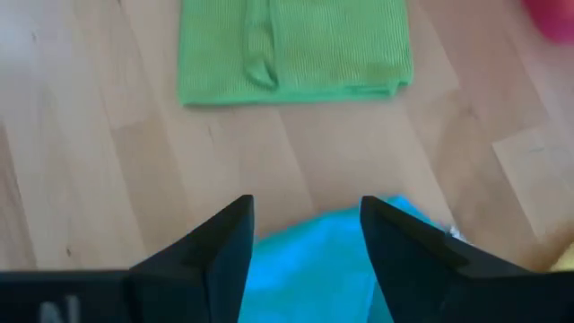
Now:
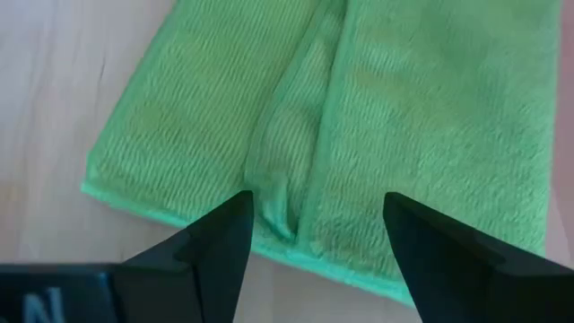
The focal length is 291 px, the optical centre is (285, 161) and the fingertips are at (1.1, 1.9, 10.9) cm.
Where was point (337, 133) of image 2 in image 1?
[281, 27]
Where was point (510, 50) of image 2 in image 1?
out of view
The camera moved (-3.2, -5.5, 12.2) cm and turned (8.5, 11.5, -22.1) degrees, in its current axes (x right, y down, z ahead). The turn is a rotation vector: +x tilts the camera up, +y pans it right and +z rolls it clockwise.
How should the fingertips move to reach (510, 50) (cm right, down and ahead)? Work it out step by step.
Match in image 1: out of view, so can't triangulate
Estimated depth ≈ 14.8 cm
Right of the camera ≈ 11.6 cm
Down from the camera ≈ -5.7 cm
Offset = (right, down, depth) - fingertips = (11.6, -5.7, 14.8) - (1.1, 1.9, 10.9) = (10.5, -7.6, 3.9) cm
Between the fingers? no
